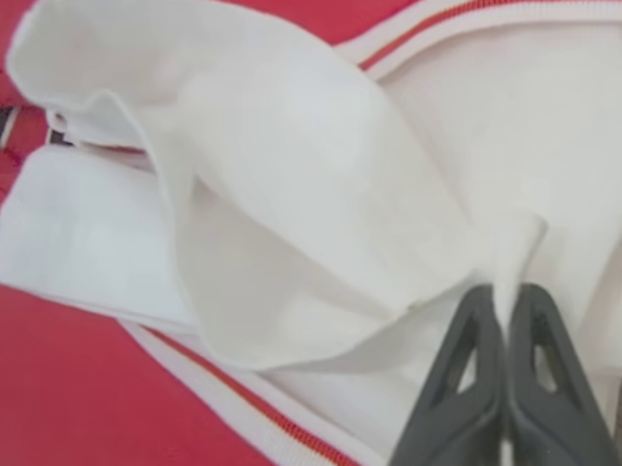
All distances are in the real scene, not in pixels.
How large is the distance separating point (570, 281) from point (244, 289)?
0.057 meters

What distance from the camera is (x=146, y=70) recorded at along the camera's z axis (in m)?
0.146

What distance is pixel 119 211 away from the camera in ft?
0.489

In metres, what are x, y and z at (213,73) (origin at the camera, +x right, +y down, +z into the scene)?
(-0.018, -0.031, 0.142)

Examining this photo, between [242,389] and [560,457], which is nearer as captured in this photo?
[560,457]

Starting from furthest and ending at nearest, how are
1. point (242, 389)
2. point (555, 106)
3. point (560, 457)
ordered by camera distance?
point (242, 389), point (555, 106), point (560, 457)

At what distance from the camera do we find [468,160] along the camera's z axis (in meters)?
0.129

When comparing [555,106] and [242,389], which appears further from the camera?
[242,389]

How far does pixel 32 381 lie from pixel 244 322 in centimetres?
9.4

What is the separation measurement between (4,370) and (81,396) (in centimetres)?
2.8

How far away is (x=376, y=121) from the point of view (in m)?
0.124

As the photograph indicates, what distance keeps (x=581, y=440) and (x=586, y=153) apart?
62mm

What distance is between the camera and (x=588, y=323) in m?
0.104

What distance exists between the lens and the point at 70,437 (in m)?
0.185

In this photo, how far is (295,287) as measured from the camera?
12.6cm

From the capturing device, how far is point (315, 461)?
5.65 inches

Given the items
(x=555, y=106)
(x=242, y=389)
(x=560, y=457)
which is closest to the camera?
(x=560, y=457)

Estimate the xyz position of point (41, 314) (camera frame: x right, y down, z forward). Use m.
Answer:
(-0.067, 0.021, 0.203)

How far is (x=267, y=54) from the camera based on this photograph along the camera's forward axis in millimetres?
137

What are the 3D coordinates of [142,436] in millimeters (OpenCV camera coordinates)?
(-37, 47, 174)

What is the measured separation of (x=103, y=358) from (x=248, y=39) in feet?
0.299
